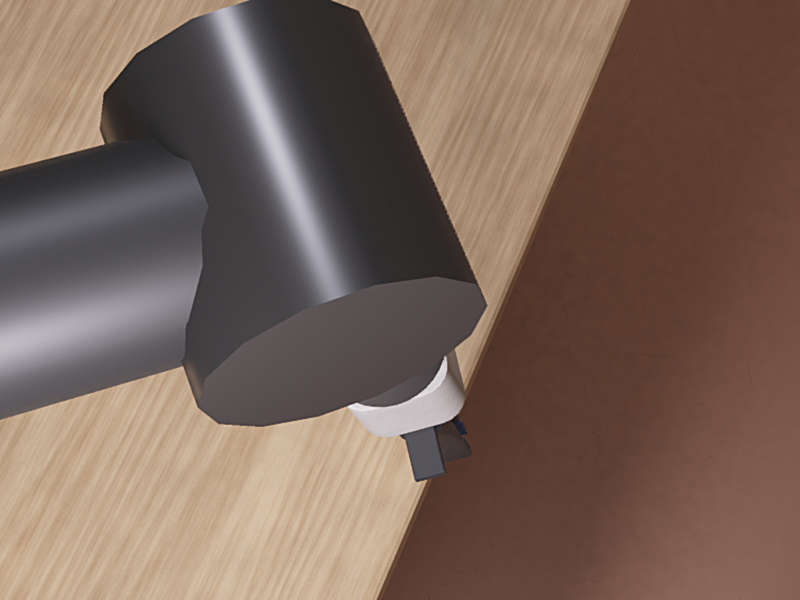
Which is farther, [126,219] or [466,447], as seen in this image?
[466,447]

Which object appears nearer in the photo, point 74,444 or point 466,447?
point 466,447

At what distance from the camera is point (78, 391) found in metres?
0.528

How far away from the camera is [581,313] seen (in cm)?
172.8

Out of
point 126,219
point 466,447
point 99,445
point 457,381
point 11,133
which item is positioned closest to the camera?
point 126,219

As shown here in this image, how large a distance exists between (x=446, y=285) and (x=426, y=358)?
55 millimetres

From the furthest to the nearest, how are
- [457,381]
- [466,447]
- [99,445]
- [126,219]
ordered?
1. [99,445]
2. [466,447]
3. [457,381]
4. [126,219]

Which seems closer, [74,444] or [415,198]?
[415,198]

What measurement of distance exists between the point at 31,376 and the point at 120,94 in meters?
0.093

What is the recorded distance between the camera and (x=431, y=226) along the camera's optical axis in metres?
0.520

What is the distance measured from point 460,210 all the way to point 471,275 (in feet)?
1.626

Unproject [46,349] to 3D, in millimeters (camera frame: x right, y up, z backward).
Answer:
(-101, -14, -505)

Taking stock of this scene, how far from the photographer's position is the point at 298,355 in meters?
0.522

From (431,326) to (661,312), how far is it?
3.982ft

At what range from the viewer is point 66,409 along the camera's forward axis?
3.174ft

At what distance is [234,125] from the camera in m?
0.515

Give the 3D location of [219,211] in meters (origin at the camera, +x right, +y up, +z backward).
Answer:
(-0.052, 0.026, -0.511)

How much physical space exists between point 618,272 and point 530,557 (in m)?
0.304

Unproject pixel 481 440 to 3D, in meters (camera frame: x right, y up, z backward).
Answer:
(0.077, -0.133, -1.676)

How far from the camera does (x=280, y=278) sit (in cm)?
49.8

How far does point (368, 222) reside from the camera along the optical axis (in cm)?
50.6

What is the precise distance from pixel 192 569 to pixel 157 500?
0.043m

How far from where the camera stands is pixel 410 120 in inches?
40.93
